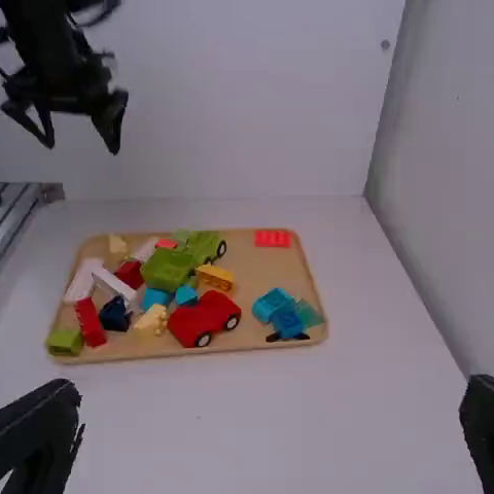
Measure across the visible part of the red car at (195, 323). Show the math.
Real size ≈ 9.0 cm
Opposite edges: (176, 337), (231, 300)
Size in pixels = √((231 - 176)² + (337 - 300)²) = 66 px
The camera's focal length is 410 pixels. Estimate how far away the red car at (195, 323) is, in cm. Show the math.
Distance from the camera = focal length · real size / size in pixels = 410 · 9.0 / 66 = 55.9 cm
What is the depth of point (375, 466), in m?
0.435
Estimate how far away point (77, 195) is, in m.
0.810
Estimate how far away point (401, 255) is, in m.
0.765
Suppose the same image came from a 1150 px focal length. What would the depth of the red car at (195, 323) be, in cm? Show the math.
Distance from the camera = focal length · real size / size in pixels = 1150 · 9.0 / 66 = 156.8 cm
